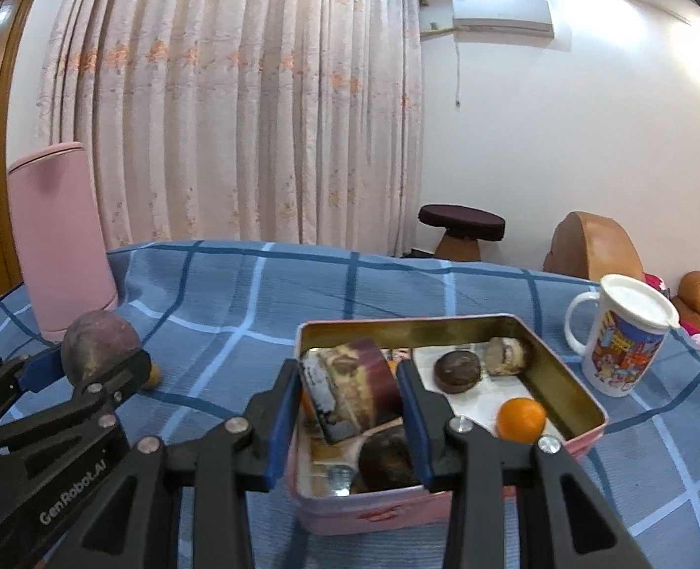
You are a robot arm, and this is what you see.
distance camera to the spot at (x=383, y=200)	214.5 cm.
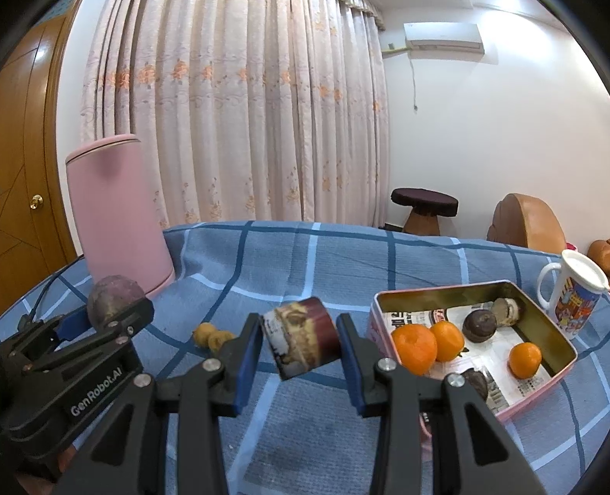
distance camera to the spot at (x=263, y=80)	108.1 cm.
